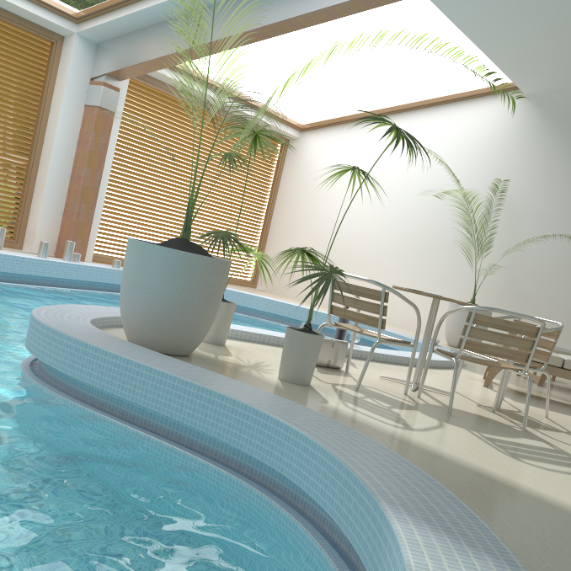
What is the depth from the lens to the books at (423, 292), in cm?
568.4
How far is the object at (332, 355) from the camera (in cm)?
570.5
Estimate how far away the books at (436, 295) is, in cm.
562.4
